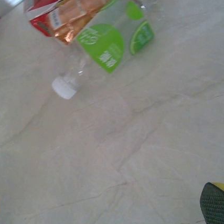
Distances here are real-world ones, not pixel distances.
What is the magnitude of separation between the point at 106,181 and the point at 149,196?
0.053m

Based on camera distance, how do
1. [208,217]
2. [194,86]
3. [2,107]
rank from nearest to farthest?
[208,217], [194,86], [2,107]

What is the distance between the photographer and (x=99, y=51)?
233 millimetres

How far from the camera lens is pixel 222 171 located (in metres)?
0.188

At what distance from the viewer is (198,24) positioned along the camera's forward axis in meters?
0.240

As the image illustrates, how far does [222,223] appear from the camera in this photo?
8.1 centimetres

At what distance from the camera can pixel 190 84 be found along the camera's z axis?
0.226m

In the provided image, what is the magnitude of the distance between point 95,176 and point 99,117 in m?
0.076

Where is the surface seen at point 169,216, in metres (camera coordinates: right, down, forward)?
(0.054, 0.099, 0.198)

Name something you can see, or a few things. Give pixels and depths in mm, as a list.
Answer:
- white cap (65, 88): 265 mm
- green-labelled bottle (108, 50): 235 mm

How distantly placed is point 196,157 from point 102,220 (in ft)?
0.410

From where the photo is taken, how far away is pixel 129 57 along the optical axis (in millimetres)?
262

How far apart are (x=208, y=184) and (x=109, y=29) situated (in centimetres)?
18.9

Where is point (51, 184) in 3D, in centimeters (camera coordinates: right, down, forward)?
(-8.6, 10.2, 28.1)

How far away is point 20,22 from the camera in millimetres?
460

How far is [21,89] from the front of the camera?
0.383 m

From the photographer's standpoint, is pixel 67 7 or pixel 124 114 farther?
pixel 67 7
